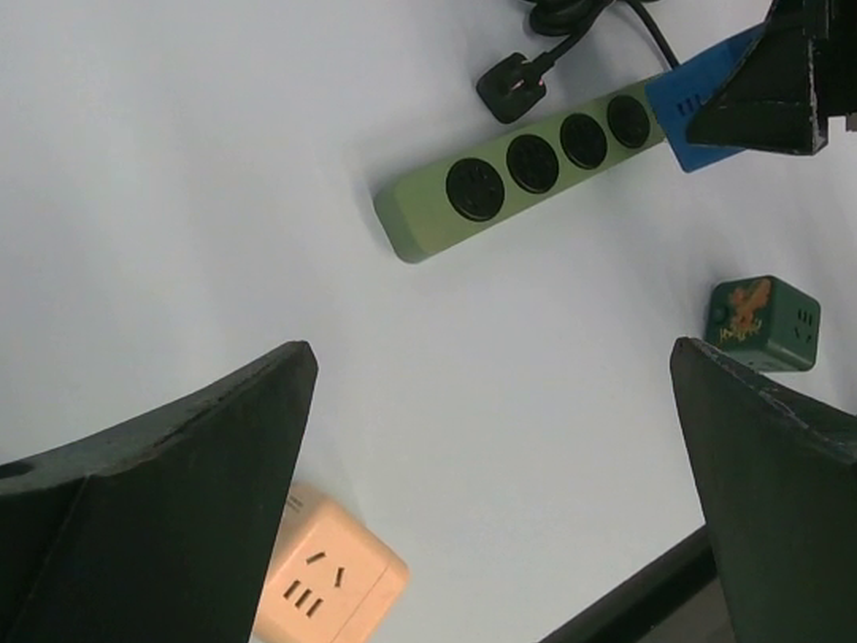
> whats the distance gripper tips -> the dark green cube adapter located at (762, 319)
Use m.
Close to 0.338 meters.
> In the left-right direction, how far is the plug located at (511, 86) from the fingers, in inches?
Estimate: 0.5 inches right.
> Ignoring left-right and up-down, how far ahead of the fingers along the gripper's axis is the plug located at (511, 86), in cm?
Estimated 25.7 centimeters.
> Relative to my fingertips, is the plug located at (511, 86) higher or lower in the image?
The plug located at (511, 86) is higher in the image.
